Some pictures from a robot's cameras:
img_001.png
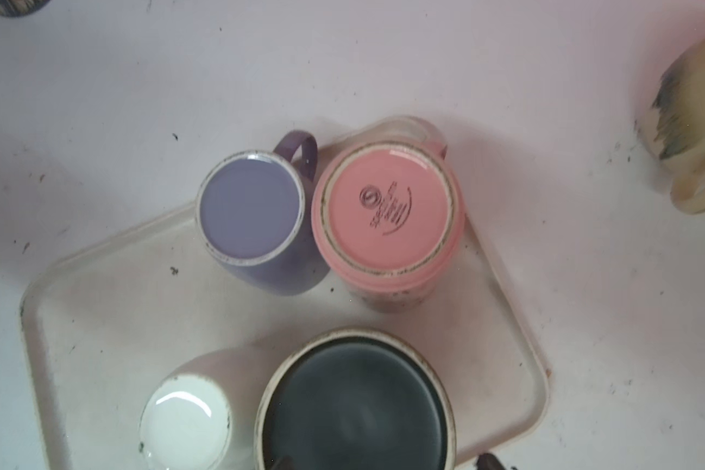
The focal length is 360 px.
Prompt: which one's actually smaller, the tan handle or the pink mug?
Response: The tan handle

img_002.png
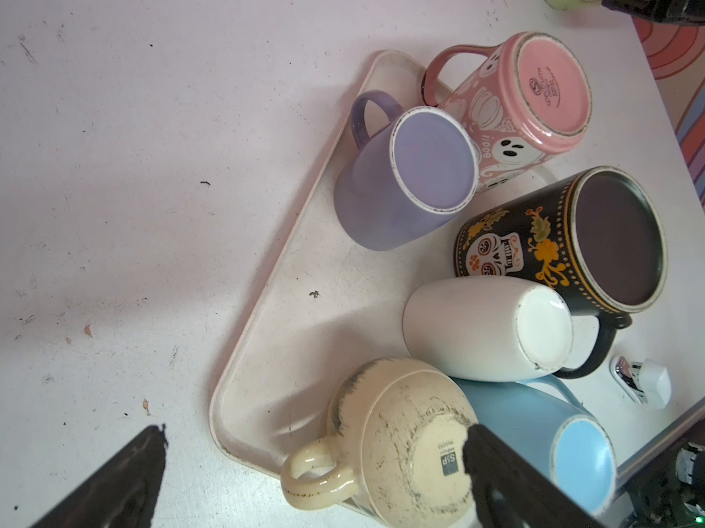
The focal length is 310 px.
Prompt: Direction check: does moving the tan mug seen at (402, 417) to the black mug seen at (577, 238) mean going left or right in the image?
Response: Right

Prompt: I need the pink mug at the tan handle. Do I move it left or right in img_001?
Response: Right

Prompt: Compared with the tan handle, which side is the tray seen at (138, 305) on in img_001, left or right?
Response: Left

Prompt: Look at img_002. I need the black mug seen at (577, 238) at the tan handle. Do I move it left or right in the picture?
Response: Left

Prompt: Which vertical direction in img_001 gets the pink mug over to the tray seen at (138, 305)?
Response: Down

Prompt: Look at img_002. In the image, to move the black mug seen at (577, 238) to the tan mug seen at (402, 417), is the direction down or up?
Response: Down

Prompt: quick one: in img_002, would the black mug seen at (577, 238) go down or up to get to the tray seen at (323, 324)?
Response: Down

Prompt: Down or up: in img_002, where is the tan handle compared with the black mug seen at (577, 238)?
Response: Down

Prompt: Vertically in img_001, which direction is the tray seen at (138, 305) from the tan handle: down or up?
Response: Down

